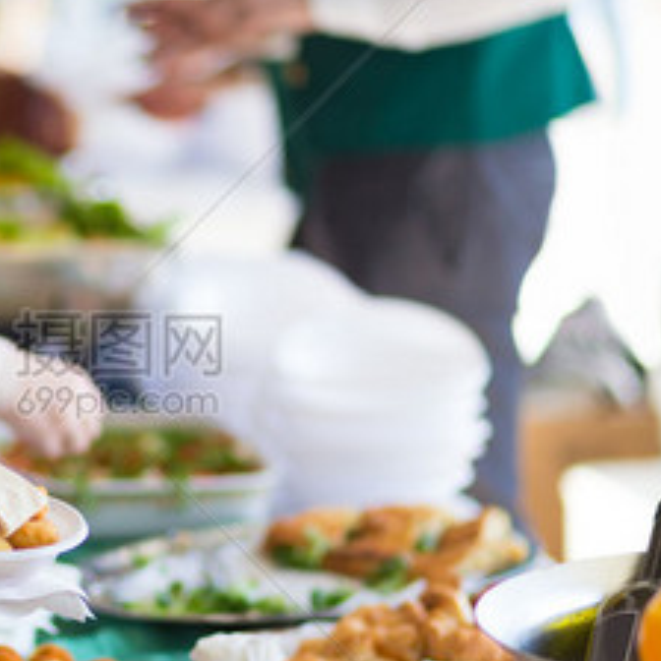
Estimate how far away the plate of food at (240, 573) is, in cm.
319.4
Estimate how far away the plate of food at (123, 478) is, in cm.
353.1
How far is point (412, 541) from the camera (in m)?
3.287
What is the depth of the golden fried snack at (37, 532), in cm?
252.0
